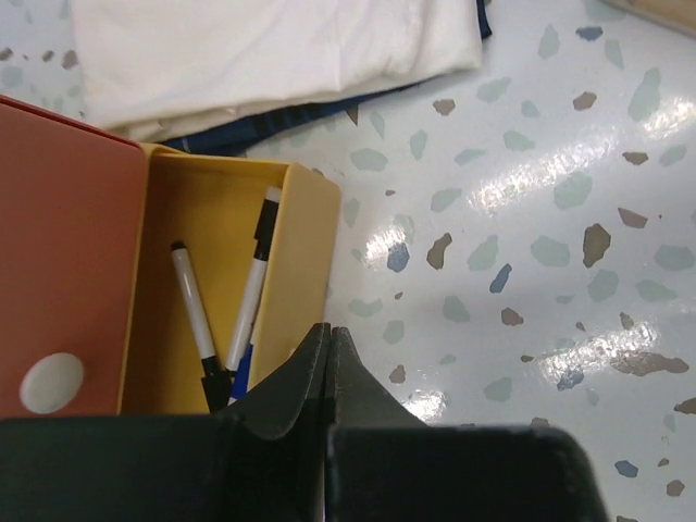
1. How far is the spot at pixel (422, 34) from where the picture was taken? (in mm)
Estimated at 192 mm.
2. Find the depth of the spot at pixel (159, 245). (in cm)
That's 26.4 cm.
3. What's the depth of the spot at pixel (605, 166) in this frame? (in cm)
About 19.9 cm from the camera.
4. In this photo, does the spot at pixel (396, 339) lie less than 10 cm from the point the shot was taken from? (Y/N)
N.
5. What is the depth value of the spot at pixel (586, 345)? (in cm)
About 20.4 cm.
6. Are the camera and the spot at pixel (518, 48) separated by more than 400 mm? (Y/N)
N.
